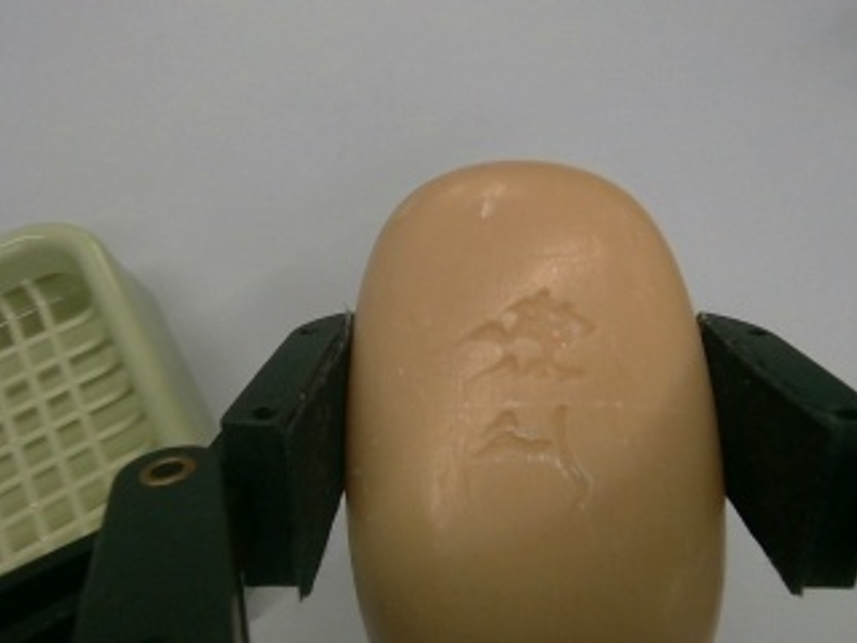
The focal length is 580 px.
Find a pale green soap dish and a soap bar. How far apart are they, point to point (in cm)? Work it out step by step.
Pale green soap dish: pixel (44, 381), depth ≈ 16.4 cm
Soap bar: pixel (536, 483), depth ≈ 7.4 cm
Gap across the image ≈ 12.9 cm
Depth gap = 16.4 - 7.4 = 9.0 cm
Total distance = √(gap across the image² + depth gap²) = √(12.9² + 9.0²) = 15.7 cm
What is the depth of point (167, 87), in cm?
24.2
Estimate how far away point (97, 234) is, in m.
0.206
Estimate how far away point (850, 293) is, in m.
0.208
